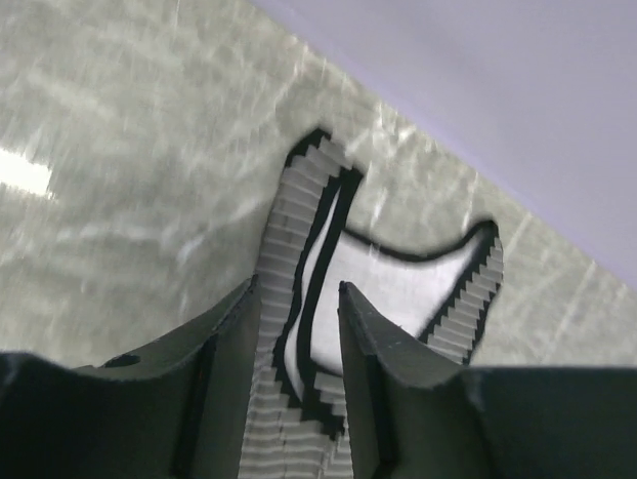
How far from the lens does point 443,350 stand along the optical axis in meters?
0.36

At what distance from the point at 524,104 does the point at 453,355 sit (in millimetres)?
227

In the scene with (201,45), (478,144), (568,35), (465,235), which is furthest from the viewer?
(465,235)

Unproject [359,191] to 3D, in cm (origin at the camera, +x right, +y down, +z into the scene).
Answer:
(3.1, -3.6, 29.9)

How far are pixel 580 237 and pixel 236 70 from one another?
393 mm

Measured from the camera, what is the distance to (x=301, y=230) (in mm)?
278

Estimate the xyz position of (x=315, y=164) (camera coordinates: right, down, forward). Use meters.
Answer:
(-0.002, -0.052, 0.278)

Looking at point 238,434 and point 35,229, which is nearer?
point 238,434

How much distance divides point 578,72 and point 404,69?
101 millimetres

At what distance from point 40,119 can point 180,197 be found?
7.8cm

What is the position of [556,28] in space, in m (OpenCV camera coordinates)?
(0.112, -0.099, 0.188)

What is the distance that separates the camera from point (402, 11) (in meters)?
0.21

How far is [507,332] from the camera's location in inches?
16.13

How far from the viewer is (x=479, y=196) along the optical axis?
36.5 centimetres

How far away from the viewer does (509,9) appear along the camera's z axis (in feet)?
0.62

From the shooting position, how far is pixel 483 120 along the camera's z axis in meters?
0.29

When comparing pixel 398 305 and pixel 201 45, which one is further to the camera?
pixel 398 305

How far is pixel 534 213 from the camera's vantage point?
40.8 cm

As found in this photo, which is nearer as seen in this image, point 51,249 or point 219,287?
point 51,249

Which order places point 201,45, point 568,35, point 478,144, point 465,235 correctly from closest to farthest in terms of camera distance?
point 568,35 → point 201,45 → point 478,144 → point 465,235

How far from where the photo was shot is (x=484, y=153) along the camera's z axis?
0.34 m

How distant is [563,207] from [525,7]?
24.7 cm

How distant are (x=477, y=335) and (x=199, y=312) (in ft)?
0.89
